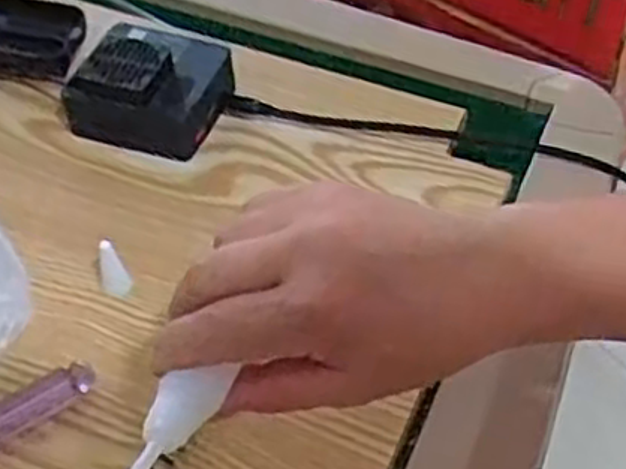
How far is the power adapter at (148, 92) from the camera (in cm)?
56.5
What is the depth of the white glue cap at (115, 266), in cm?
48.3
